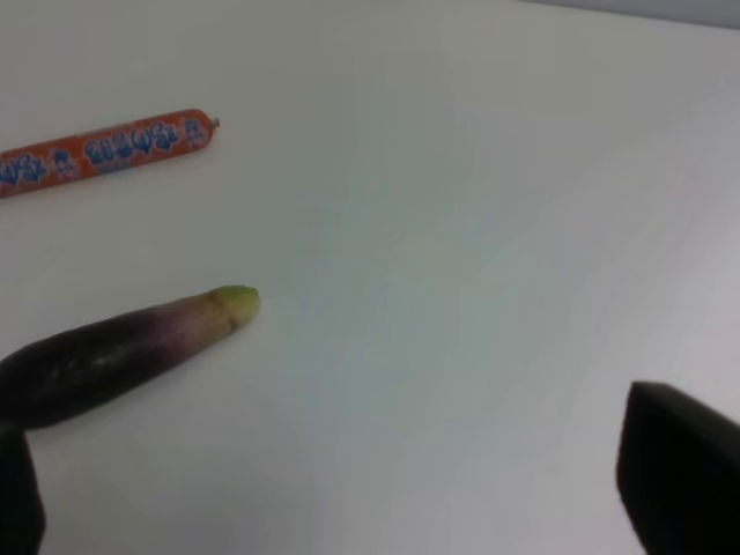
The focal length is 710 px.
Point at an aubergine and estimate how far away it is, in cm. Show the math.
Position in the image: (71, 372)
Endpoints: (114, 316), (139, 384)
Span in the image = √((139 − 114)² + (384 − 316)²) = 72 px
True span ≈ 4.0 cm
Depth = focal length × true span ÷ span in the image = 710 × 4.0 ÷ 72 = 39.4 cm
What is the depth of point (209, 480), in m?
0.385
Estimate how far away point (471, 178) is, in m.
0.509
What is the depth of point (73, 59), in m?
0.579
